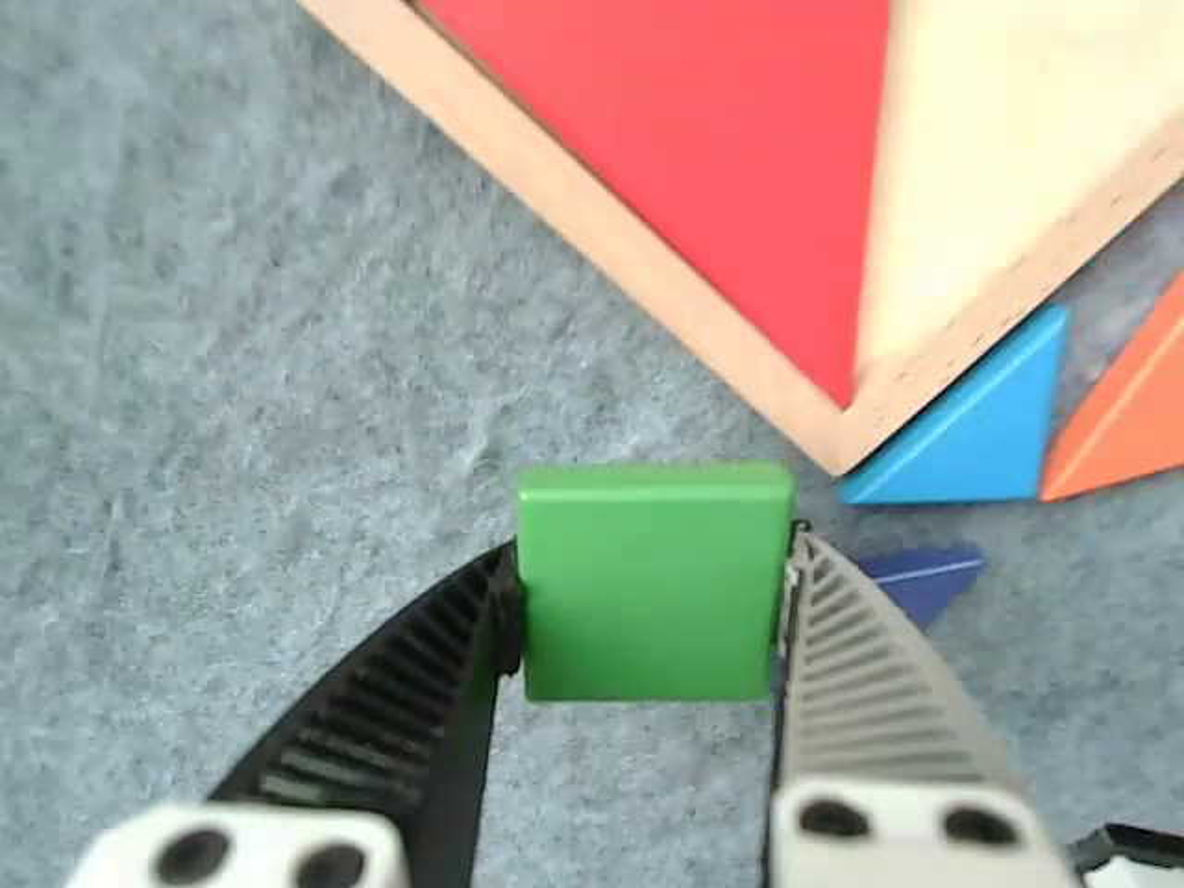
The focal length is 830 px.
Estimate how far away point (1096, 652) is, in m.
0.176
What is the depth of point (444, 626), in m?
0.110
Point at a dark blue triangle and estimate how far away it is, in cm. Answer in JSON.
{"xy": [922, 578], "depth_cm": 15.9}
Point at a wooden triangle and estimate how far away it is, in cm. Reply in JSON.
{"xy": [1123, 435], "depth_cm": 14.7}
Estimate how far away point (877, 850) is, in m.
0.069
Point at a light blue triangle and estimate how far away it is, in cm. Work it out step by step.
Pixel: (972, 448)
Opposite edges: (944, 393), (1035, 496)
Apparent size = √((1035 - 944)² + (496 - 393)²) = 137 px
True size ≈ 2.6 cm
Depth = focal length × true size / apparent size = 830 × 2.6 / 137 = 15.8 cm
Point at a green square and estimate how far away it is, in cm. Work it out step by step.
Pixel: (652, 565)
Opposite edges: (522, 581), (781, 581)
Apparent size = 781 - 522 = 259 px
True size ≈ 3.7 cm
Depth = focal length × true size / apparent size = 830 × 3.7 / 259 = 11.9 cm
